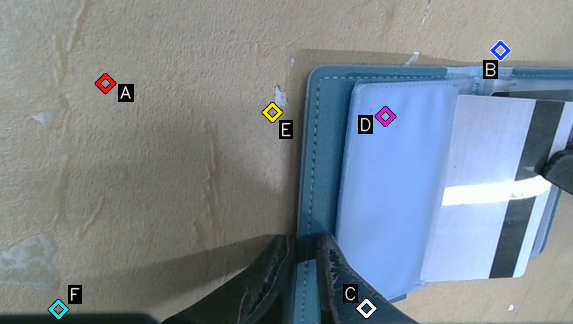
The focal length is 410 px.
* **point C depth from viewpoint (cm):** 7.9
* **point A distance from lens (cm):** 11.3
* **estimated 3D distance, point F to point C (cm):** 9.6
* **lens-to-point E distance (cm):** 13.5
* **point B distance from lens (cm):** 16.9
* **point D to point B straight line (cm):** 7.0
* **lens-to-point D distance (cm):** 14.3
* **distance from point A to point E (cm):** 4.8
